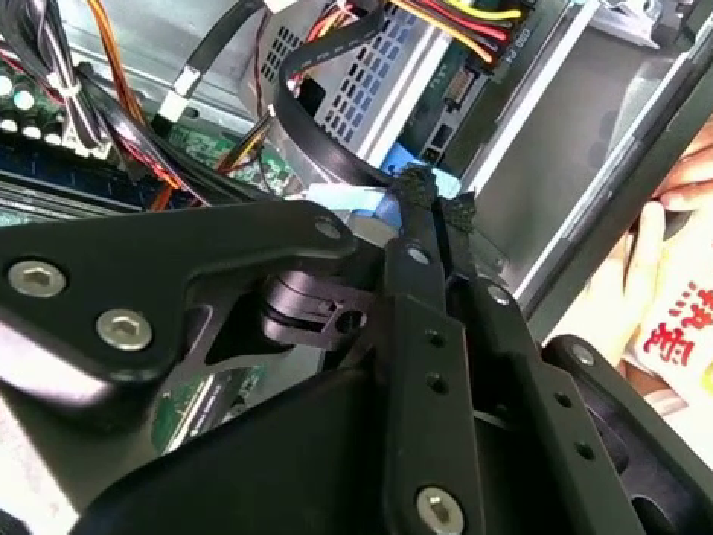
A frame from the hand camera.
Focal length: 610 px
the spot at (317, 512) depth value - 6.6 cm
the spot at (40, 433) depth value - 6.7 cm
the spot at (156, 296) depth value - 7.9 cm
